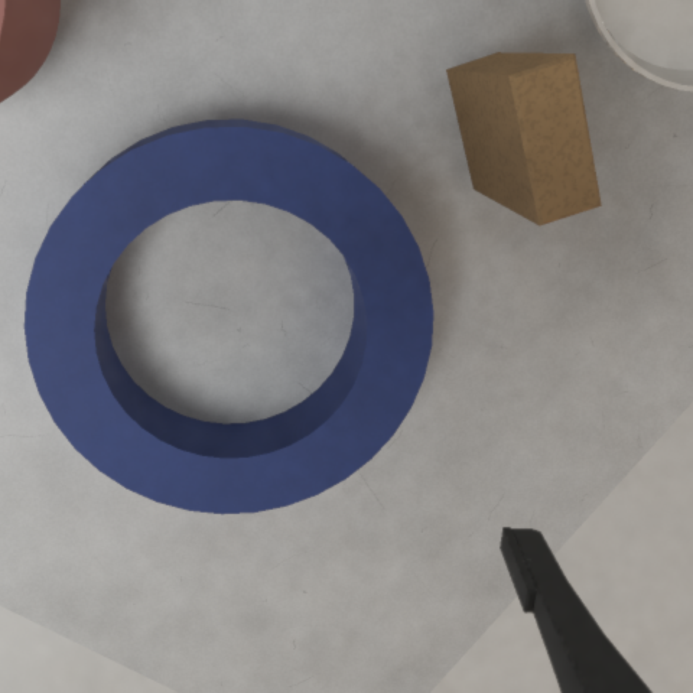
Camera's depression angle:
68 degrees
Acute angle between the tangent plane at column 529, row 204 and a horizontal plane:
89 degrees
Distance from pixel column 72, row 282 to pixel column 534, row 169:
4.7 in
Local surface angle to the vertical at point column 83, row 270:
90 degrees
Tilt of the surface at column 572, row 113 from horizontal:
0 degrees
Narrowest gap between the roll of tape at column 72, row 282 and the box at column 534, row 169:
0.9 in
